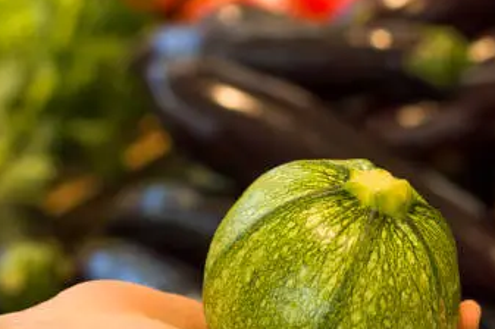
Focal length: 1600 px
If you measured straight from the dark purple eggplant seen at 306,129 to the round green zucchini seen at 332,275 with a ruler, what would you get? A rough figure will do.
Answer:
~32 centimetres.
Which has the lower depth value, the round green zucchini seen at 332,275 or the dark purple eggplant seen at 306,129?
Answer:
The round green zucchini.
